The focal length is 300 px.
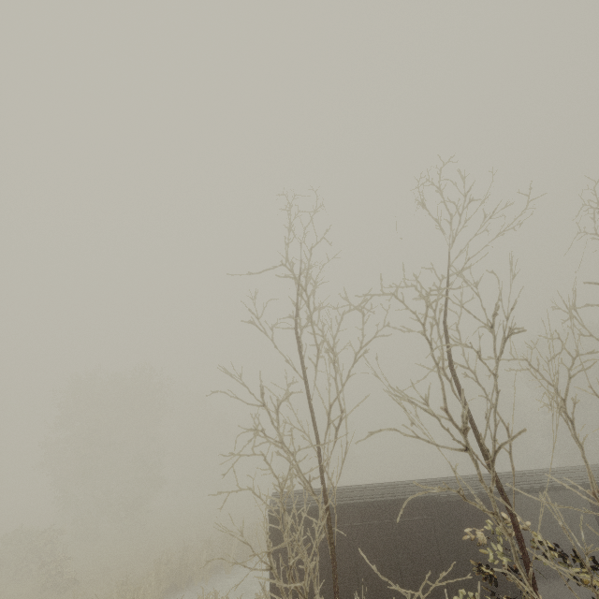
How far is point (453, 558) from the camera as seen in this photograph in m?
9.29

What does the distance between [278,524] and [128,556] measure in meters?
23.6

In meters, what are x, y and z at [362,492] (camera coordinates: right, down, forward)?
(2.25, 6.88, 10.66)

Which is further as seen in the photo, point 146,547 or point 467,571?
point 146,547

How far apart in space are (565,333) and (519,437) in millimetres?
17885

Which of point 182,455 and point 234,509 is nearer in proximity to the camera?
point 234,509

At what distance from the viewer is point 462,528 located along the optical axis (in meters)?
9.63

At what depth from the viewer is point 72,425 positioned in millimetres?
32219

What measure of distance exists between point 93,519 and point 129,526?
4.78m

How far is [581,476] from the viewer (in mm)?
10695

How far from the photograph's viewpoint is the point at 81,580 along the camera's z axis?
66.1ft

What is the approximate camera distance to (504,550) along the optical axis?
939 cm

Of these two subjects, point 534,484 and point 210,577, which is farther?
point 210,577

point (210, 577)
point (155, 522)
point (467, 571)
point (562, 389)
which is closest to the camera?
point (467, 571)

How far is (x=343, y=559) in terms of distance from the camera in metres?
9.26

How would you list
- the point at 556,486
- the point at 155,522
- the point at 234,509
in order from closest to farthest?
1. the point at 556,486
2. the point at 155,522
3. the point at 234,509

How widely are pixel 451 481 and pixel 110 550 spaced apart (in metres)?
29.8
